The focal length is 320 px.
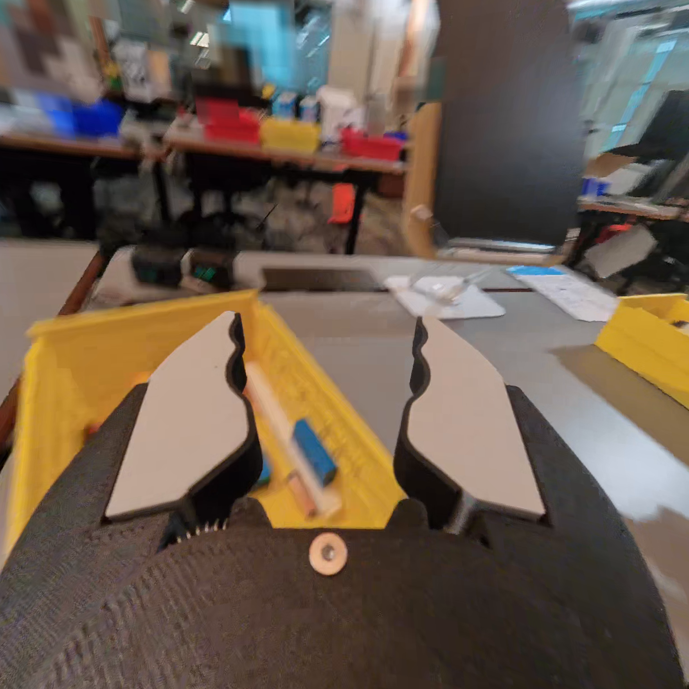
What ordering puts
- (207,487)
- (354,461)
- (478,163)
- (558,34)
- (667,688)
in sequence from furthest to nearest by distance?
(558,34)
(478,163)
(354,461)
(207,487)
(667,688)

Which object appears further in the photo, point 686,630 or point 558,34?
point 558,34

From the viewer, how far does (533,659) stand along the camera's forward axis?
0.136 ft

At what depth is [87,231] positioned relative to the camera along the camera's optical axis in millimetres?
1727

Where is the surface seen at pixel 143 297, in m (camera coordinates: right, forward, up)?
(-0.314, 0.477, 0.073)

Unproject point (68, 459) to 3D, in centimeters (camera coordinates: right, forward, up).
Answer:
(-21.9, 24.3, -9.1)

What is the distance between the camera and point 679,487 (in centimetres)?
40.6

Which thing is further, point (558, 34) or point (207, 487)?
point (558, 34)

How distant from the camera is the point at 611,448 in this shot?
436 millimetres

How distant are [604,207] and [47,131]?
11.027 ft

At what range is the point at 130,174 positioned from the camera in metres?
1.434

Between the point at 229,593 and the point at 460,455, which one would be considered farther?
the point at 460,455

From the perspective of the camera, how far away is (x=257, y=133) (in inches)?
59.77

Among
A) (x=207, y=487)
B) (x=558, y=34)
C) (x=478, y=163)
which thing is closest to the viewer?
(x=207, y=487)

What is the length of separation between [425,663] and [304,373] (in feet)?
0.897

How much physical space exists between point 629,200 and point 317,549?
13.528 ft

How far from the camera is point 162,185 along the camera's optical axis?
174.0 cm

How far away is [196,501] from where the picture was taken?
0.062 meters

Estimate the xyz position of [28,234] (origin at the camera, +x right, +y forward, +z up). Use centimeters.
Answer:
(-180.9, 172.5, 62.8)

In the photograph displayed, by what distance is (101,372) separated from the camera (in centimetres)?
32.3

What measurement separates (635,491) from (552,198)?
1.506 feet

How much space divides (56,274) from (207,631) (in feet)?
2.179

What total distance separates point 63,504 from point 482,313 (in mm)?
698
